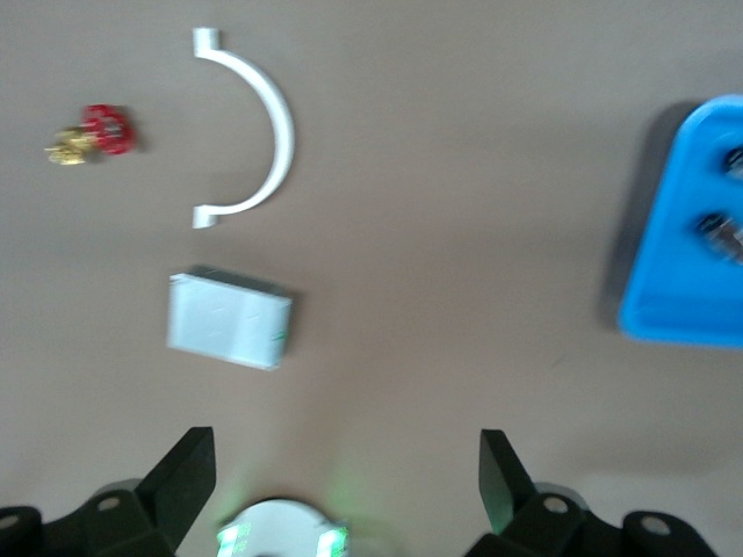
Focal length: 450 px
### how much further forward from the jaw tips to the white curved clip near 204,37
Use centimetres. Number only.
28.5

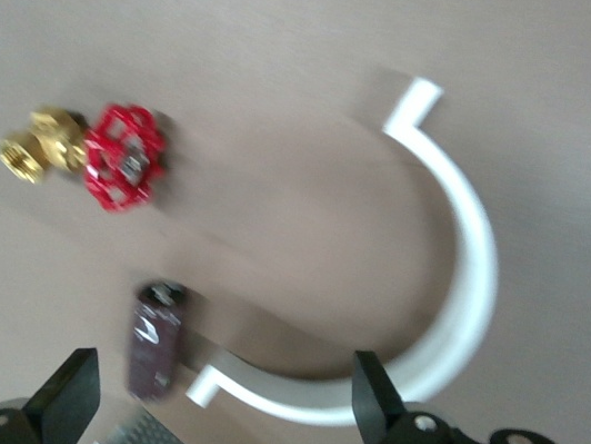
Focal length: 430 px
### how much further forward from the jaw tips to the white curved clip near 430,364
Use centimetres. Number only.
4.1

